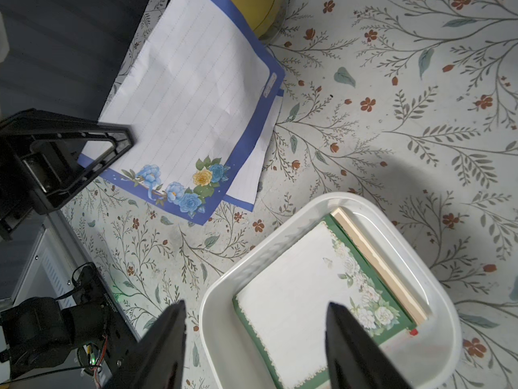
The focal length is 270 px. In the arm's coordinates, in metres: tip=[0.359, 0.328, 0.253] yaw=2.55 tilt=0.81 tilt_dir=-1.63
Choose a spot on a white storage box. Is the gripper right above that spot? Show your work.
White storage box: pixel (423, 355)
Where the gripper would land: (361, 258)
Offset right in the image ≈ 0.050 m
Offset up in the image ≈ -0.073 m
Image right, in the arm's axes = (cos(yaw), sin(yaw)) = (cos(2.55), sin(2.55)) = (-0.830, 0.558)
Image up, in the arm's axes = (-sin(yaw), cos(yaw)) = (-0.558, -0.830)
Move = offset right × image right + offset up × image up = 0.050 × (-0.830, 0.558) + (-0.073) × (-0.558, -0.830) = (-0.001, 0.088) m
Goal = tip + move = (0.359, 0.328) + (-0.001, 0.088) = (0.358, 0.416) m
Length of the move = √((-0.001)² + 0.088²) = 0.088 m
Lined up (within 0.02 m)? 0.088 ≥ 0.02, so no
